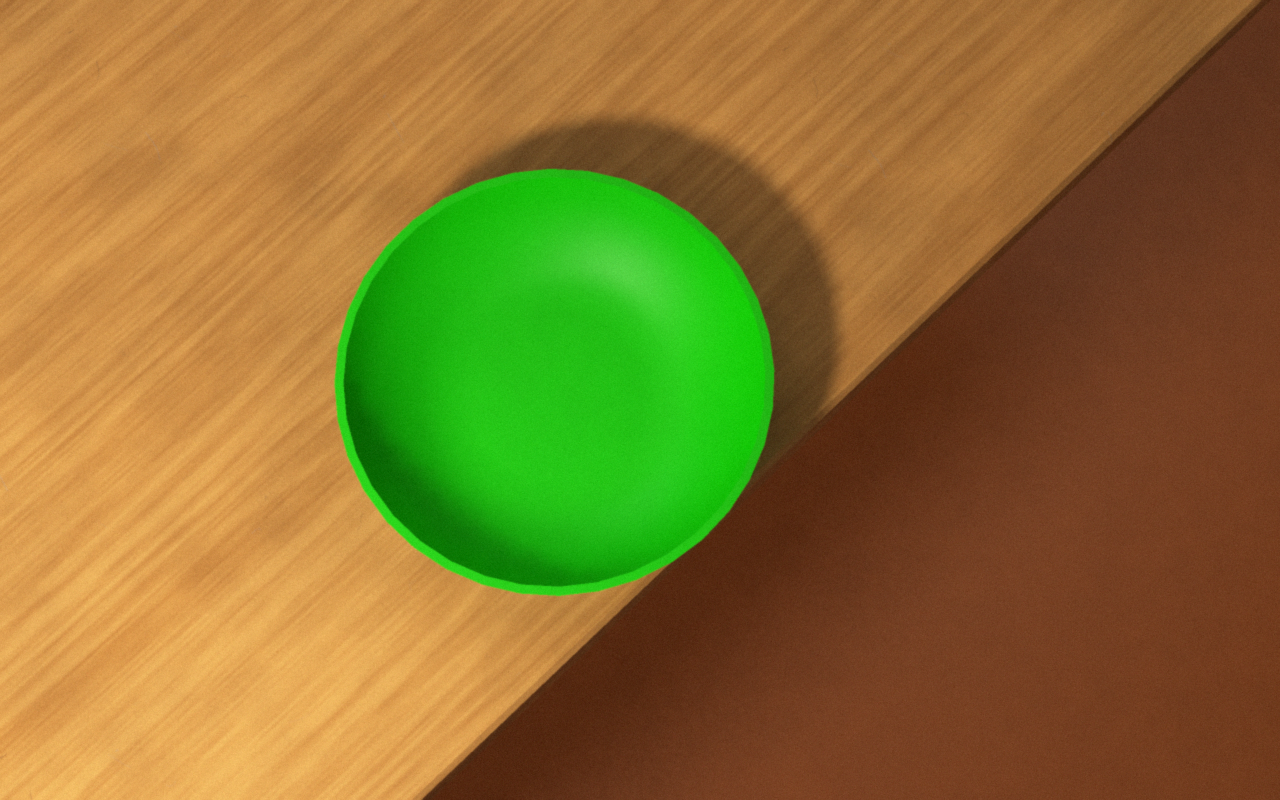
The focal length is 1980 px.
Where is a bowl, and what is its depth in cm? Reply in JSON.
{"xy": [554, 382], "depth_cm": 68.7}
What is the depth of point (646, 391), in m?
0.687
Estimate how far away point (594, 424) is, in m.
0.684
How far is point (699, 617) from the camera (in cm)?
150.6
